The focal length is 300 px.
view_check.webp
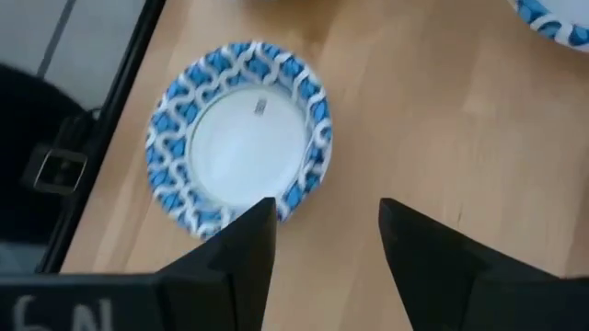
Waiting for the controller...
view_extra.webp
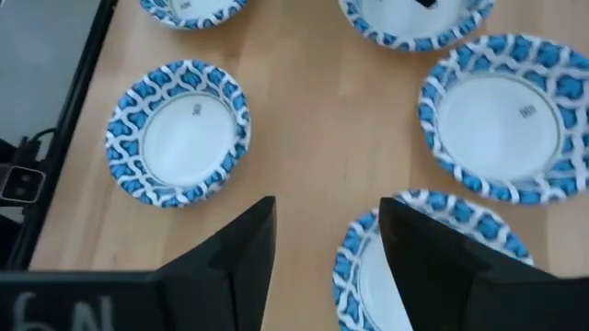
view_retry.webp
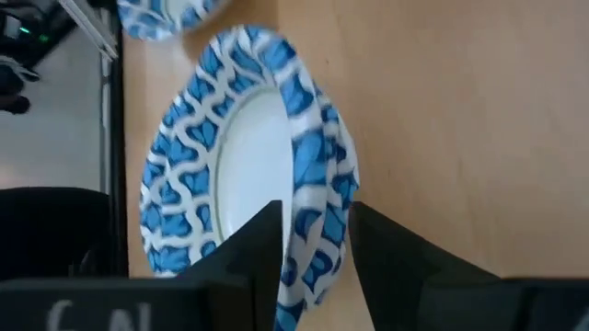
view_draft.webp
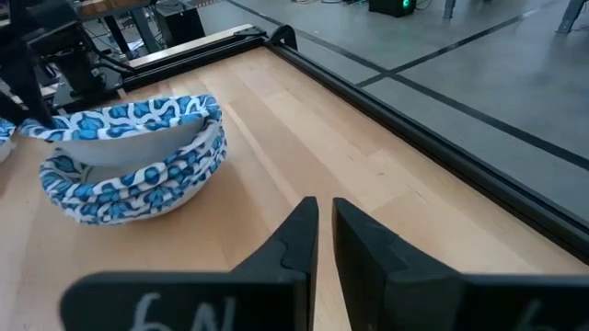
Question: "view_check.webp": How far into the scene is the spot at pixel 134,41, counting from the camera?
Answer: About 37.2 cm

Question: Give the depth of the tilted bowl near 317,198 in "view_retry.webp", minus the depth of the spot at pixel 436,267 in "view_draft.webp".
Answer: 3.7 cm

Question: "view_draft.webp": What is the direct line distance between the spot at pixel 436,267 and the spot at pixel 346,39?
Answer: About 288.9 cm

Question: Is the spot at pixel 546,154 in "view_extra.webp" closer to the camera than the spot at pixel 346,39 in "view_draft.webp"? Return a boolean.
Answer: True

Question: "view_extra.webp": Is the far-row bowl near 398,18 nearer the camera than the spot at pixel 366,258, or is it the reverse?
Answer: The spot at pixel 366,258

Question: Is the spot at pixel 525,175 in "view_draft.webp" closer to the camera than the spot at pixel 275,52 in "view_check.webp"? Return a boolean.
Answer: False

